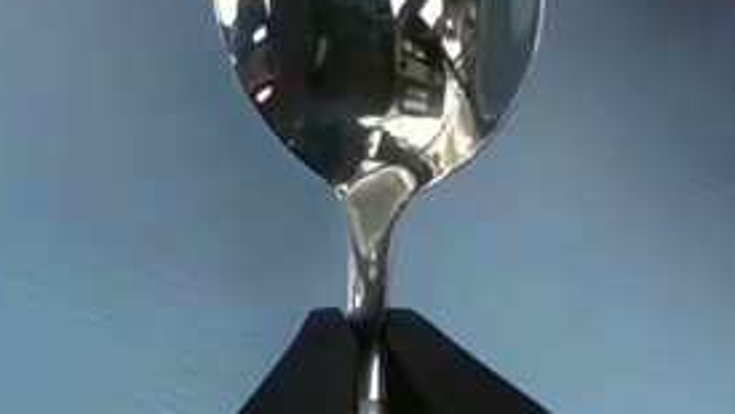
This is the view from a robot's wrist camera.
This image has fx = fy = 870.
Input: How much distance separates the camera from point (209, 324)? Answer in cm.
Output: 12.8 cm
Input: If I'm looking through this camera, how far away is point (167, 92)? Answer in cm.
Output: 11.8 cm
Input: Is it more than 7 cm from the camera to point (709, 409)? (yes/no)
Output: yes
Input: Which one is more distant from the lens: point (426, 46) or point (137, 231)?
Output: point (137, 231)
